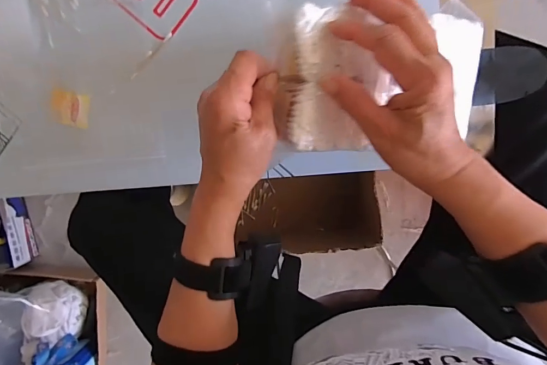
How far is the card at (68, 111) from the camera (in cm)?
47.2
